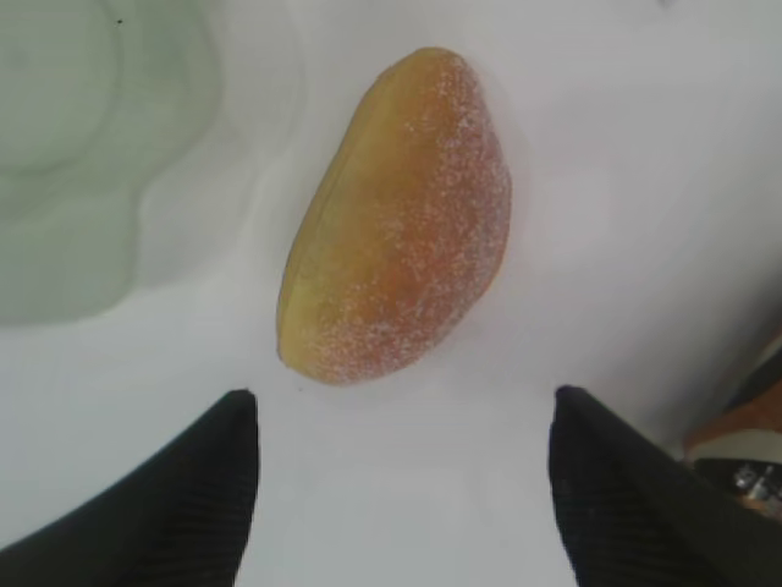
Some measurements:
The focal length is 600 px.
Please say distance from gripper finger tip until the bread. I need it in cm. Leave out the unit.
7.1
